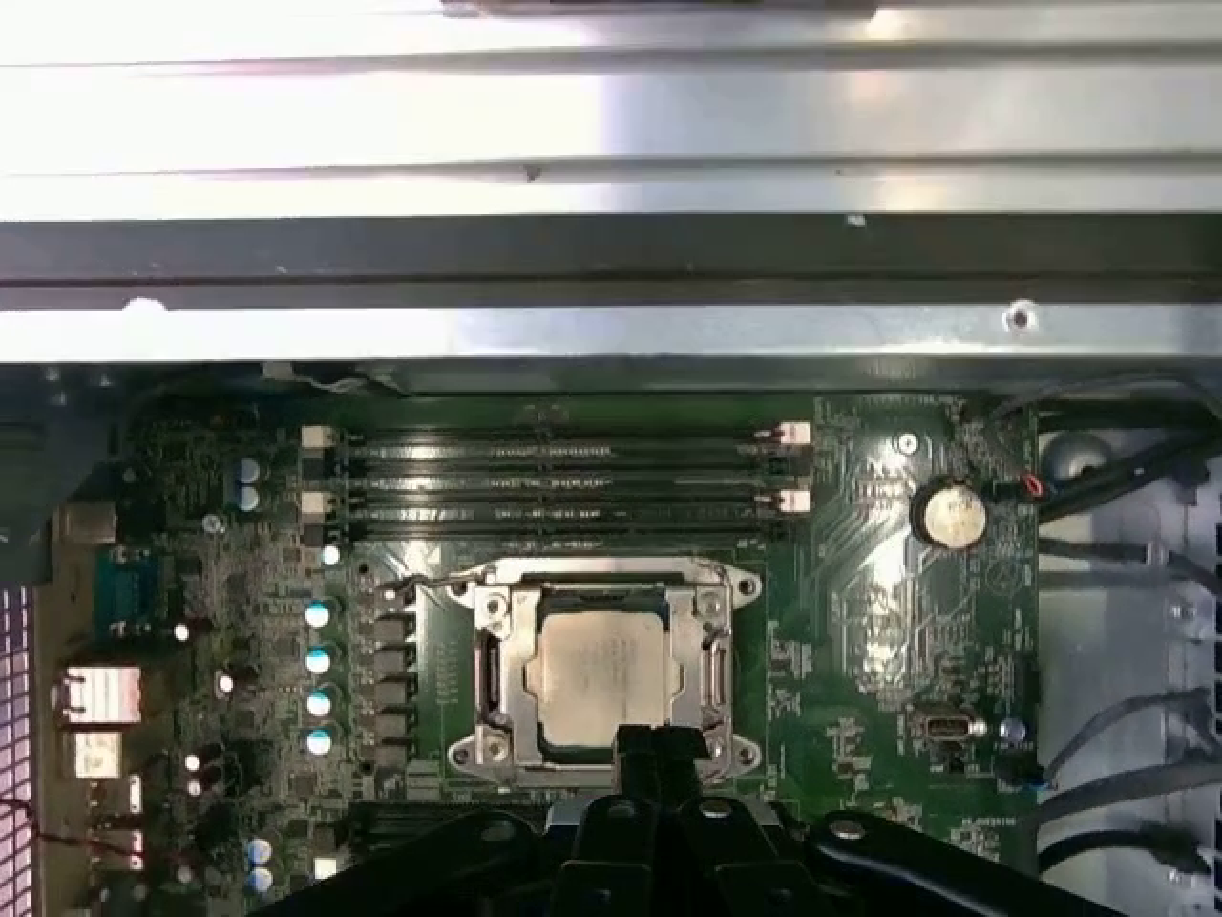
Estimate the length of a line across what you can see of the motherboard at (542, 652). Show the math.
Physical size ≈ 31.1 cm
Edge pixels: (69, 656), (1035, 649)
Size in the image = √((1035 − 69)² + (656 − 649)²) = 966 px
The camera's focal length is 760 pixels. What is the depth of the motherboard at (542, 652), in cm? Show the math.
Depth = focal length × physical size / size in the image = 760 × 31.1 / 966 = 24.5 cm
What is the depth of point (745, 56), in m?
0.275
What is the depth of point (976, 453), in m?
0.250
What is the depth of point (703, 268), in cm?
9.9
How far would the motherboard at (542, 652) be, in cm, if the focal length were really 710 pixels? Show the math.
Depth = focal length × physical size / size in the image = 710 × 31.1 / 966 = 22.9 cm
